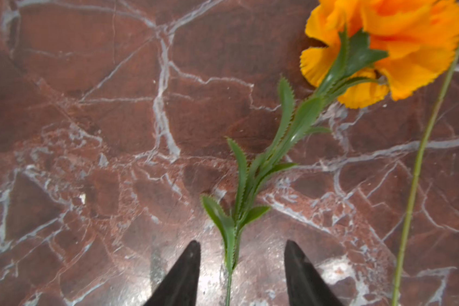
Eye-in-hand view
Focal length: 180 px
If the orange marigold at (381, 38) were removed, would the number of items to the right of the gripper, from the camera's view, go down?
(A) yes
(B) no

(A)

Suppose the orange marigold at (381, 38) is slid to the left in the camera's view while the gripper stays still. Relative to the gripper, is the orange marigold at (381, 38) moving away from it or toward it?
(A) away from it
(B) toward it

(B)

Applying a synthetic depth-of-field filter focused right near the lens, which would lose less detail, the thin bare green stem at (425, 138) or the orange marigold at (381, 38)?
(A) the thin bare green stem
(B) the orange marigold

(B)

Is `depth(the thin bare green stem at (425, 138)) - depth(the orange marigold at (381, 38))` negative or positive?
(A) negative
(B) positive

(B)

